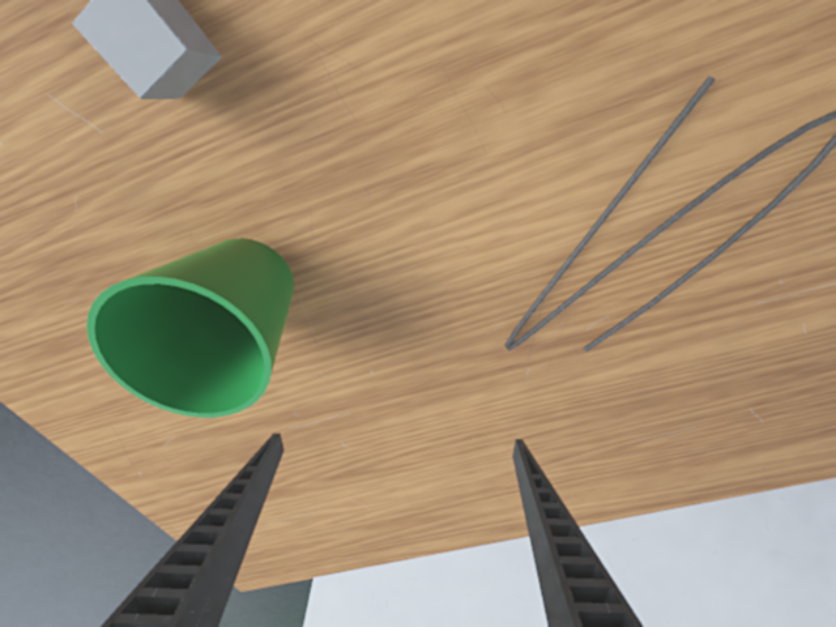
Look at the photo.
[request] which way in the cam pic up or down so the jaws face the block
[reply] The gripper should go up.
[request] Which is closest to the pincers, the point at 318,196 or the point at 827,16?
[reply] The point at 318,196 is closer.
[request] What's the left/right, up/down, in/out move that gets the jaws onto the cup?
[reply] Move the gripper 4.7 inches left, 0.3 inches up and 2.8 inches forward.
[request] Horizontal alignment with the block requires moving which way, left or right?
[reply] From what I can see, left.
